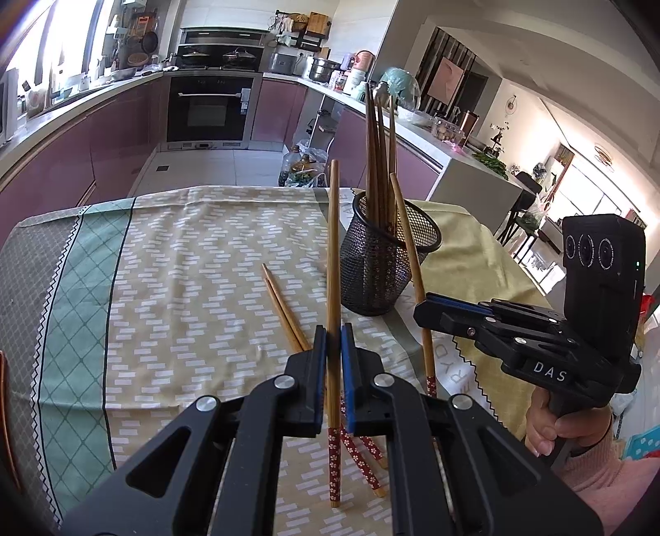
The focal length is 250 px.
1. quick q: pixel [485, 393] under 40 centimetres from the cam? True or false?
true
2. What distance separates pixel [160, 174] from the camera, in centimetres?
155.8 centimetres
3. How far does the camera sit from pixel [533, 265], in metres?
3.501 metres
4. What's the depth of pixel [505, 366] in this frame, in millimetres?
103 millimetres
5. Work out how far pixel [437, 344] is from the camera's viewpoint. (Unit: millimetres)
250 millimetres
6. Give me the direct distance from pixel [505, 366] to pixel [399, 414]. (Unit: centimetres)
8.3 centimetres
